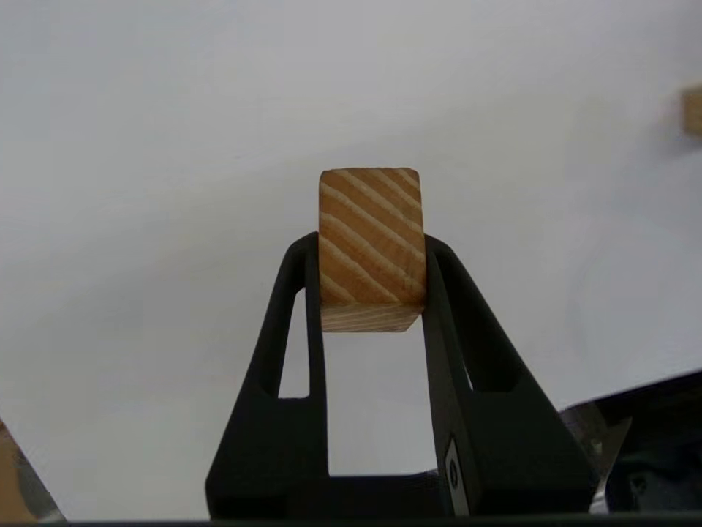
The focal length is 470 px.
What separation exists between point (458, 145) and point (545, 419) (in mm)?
274

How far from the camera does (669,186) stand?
0.33 metres

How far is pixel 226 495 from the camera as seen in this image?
0.06m

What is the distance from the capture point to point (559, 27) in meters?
0.30

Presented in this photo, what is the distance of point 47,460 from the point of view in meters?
0.39

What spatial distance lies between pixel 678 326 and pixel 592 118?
17.8 cm

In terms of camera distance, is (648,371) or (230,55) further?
(648,371)

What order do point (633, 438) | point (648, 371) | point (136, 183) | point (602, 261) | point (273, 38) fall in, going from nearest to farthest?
1. point (273, 38)
2. point (136, 183)
3. point (602, 261)
4. point (648, 371)
5. point (633, 438)

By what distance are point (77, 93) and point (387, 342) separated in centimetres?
27.7

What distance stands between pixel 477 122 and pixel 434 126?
0.03 metres

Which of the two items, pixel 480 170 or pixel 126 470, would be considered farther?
pixel 126 470

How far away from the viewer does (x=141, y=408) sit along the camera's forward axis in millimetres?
377

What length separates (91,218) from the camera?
1.084ft

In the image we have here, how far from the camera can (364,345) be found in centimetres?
36.5

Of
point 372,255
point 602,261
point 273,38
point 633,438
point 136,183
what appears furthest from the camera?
point 633,438

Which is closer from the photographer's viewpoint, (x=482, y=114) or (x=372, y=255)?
(x=372, y=255)

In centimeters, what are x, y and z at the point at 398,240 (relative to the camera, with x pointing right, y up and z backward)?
(1.1, 0.5, -10.8)

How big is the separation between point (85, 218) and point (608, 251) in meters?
0.38

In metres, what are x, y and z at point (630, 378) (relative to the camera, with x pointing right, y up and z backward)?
(0.223, -0.092, -0.379)

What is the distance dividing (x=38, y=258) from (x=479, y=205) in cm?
32.2

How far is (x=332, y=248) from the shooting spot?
10.7cm

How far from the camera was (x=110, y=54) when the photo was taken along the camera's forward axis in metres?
0.30

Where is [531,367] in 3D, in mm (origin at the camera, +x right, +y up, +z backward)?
(142, -83, -375)
